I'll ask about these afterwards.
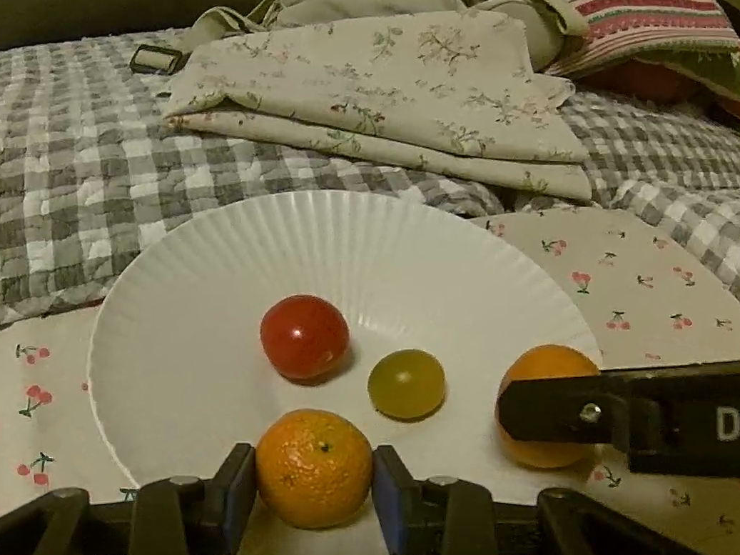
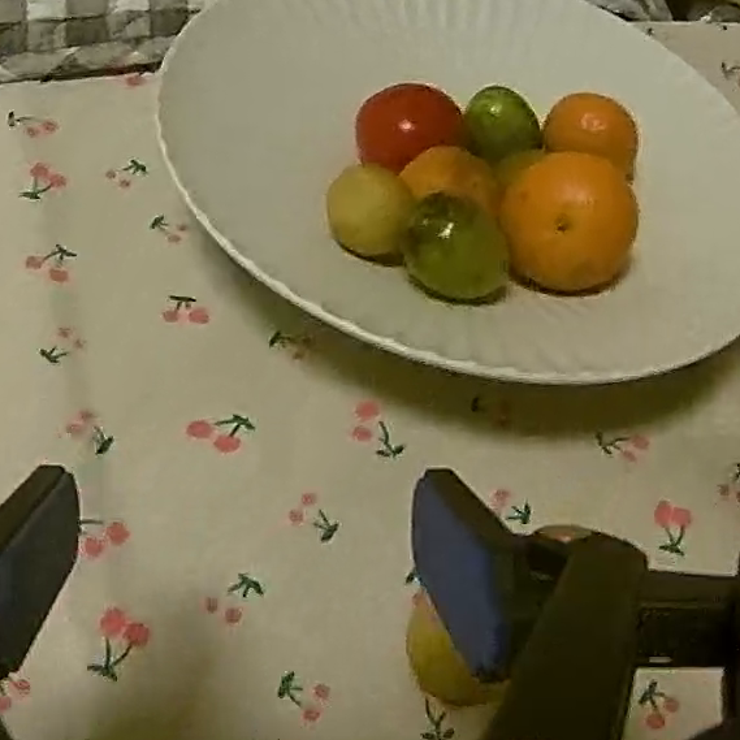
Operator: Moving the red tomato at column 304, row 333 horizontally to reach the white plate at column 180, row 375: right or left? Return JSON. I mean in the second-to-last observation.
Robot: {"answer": "left"}
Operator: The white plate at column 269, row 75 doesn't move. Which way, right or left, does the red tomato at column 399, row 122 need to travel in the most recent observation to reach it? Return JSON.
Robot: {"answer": "left"}
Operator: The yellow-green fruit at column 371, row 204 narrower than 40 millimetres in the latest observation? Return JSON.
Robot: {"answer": true}
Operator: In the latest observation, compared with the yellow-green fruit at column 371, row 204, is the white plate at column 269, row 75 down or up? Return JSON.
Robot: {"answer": "up"}
